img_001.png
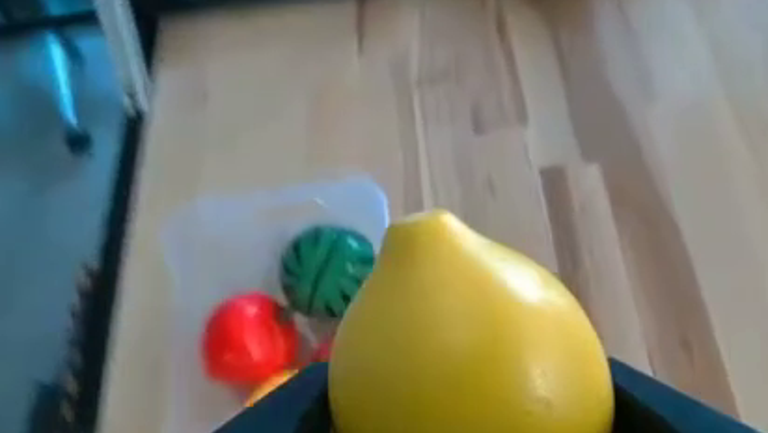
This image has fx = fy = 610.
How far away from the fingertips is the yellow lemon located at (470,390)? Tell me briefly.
3.0 centimeters in a straight line.
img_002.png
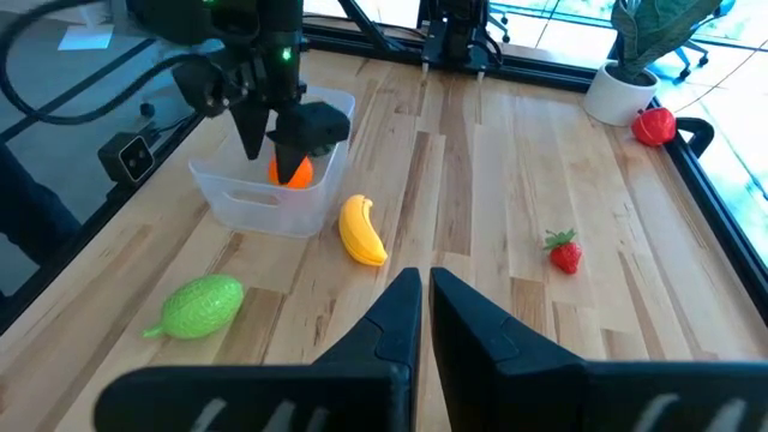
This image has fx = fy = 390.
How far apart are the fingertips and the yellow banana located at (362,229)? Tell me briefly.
About 30.9 centimeters from the yellow banana located at (362,229).
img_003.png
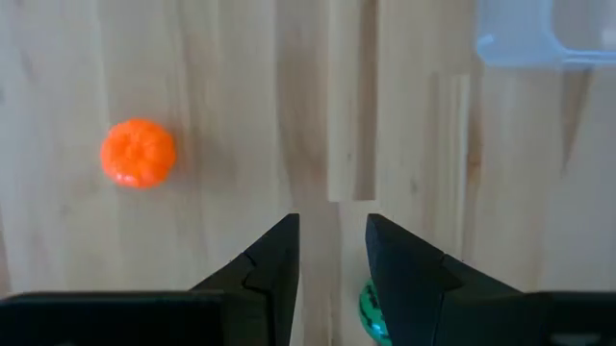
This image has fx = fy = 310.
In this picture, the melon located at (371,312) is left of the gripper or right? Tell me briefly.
For the melon located at (371,312), it's right.
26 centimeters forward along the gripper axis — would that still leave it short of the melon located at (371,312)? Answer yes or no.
No.
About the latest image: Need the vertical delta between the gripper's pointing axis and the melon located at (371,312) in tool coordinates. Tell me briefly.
Jog 14.0 centimeters down.
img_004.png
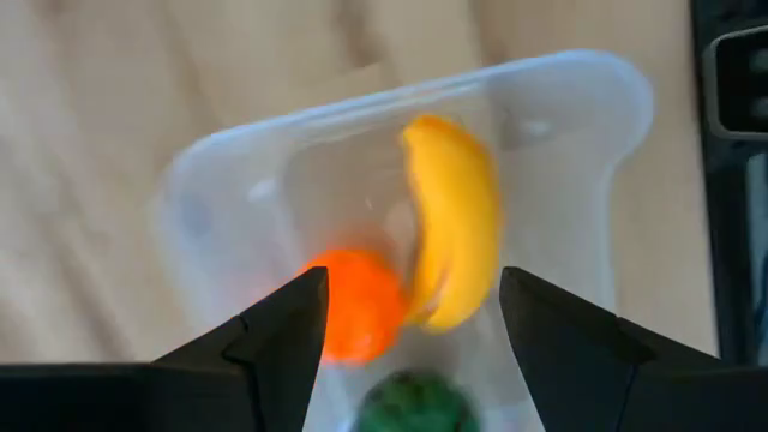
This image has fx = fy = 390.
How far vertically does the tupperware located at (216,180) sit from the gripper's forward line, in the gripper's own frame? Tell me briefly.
Estimate: 1.1 centimeters up.
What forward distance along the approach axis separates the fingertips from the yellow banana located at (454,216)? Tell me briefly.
The yellow banana located at (454,216): 4.2 centimeters.
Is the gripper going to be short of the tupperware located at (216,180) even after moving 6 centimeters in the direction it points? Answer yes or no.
Yes.
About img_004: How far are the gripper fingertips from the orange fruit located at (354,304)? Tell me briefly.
Approximately 5.2 centimeters.
